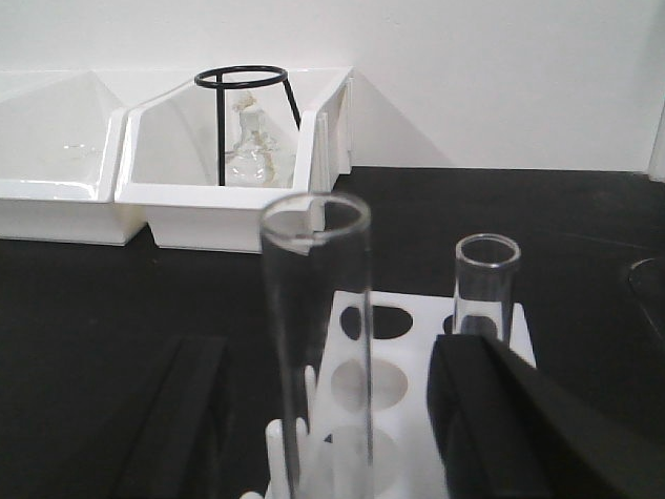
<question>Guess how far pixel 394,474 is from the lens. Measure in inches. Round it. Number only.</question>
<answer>5</answer>
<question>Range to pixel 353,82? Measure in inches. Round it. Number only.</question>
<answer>22</answer>
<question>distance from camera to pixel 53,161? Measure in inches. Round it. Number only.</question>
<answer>21</answer>
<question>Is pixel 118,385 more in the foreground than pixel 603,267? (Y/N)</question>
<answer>Y</answer>
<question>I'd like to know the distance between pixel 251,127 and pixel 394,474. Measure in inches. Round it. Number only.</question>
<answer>15</answer>
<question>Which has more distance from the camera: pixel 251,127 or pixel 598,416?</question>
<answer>pixel 251,127</answer>
